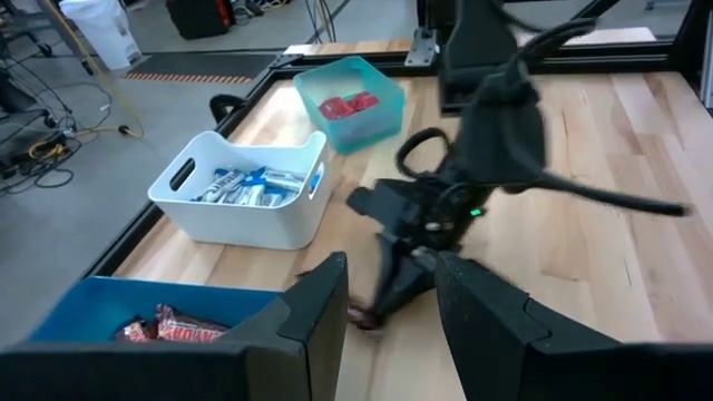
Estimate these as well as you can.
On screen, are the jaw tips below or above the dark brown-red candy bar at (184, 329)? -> above
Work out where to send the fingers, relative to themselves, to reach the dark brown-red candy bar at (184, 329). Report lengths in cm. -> left: 17.5, down: 17.0, forward: 17.8
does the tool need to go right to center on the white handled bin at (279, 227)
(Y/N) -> N
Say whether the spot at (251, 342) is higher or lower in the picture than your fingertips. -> lower
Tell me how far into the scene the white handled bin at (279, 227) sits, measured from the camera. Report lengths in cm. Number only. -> 39.4
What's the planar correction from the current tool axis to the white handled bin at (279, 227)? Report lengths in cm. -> left: 9.9, down: 10.4
